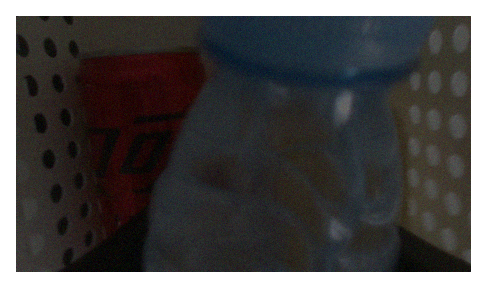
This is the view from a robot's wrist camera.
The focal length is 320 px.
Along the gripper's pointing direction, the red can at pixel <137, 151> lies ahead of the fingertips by 56 millimeters.
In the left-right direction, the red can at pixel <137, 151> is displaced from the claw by 59 millimeters left.
